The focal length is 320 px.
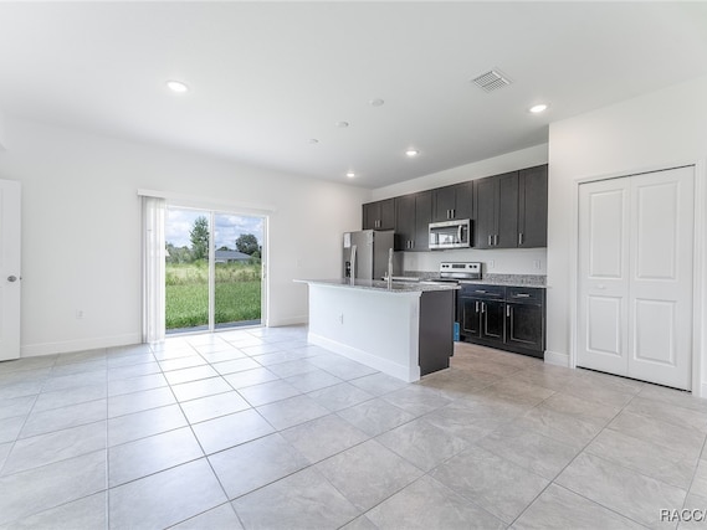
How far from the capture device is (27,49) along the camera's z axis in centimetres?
252

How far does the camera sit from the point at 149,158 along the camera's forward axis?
183 inches

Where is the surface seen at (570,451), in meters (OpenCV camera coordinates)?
(1.37, 1.18, 1.99)

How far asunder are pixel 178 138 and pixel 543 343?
544 centimetres

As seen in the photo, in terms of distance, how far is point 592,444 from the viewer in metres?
2.06

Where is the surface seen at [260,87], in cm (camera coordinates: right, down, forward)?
(-90, -171, 304)

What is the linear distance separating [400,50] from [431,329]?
2.60 metres

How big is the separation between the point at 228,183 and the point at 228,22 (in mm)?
3379

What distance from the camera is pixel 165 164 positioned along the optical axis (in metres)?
4.77

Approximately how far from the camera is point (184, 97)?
10.6 feet

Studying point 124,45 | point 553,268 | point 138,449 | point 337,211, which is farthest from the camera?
point 337,211

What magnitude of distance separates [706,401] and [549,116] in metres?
3.10

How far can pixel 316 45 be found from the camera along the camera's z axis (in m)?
2.43

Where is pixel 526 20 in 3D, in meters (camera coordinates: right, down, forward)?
(1.18, -1.67, 2.15)

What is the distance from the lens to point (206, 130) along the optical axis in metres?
4.05

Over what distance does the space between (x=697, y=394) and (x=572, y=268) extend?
148 cm

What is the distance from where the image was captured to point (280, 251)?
597 centimetres

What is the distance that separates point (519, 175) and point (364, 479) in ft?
13.8

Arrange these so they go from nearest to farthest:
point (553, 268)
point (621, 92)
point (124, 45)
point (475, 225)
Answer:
point (124, 45), point (621, 92), point (553, 268), point (475, 225)

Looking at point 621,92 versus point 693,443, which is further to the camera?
point 621,92

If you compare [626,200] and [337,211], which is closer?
[626,200]

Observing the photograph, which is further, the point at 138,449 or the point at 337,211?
the point at 337,211

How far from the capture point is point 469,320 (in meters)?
4.67
